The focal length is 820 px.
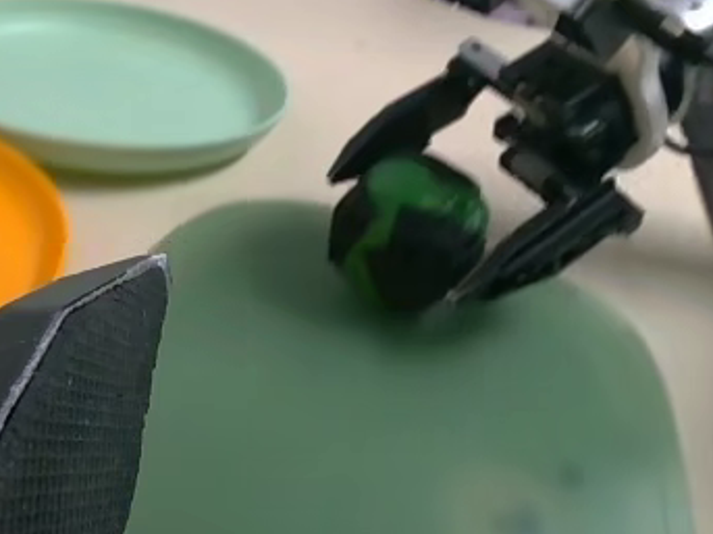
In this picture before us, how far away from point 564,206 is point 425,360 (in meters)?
0.078

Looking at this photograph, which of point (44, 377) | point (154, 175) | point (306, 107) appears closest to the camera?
point (44, 377)

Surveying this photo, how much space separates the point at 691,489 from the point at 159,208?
234 mm

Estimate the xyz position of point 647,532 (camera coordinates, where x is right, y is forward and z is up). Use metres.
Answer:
(0.091, 0.259, -0.083)

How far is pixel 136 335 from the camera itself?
3.55 inches

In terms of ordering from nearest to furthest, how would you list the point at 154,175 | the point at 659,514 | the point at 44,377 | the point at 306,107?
the point at 44,377, the point at 659,514, the point at 154,175, the point at 306,107

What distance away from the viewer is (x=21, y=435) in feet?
0.216

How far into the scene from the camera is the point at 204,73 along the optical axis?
0.482 metres

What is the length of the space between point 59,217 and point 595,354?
0.703 ft

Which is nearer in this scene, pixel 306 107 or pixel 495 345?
pixel 495 345

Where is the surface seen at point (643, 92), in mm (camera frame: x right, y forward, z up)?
(105, 294, 64)

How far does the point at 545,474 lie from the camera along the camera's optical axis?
26.9cm

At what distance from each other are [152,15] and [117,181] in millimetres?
185

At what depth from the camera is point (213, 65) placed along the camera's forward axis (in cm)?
48.8

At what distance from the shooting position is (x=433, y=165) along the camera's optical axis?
0.300m

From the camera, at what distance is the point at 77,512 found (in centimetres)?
7.6

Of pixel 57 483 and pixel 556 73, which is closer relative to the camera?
pixel 57 483

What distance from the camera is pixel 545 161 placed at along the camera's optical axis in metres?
0.323

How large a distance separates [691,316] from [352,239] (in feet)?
0.577

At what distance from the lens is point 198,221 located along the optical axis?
1.148 ft

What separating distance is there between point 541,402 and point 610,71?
0.406 ft

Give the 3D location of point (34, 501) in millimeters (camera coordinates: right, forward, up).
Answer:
(-26, 68, -19)

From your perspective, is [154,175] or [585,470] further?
[154,175]
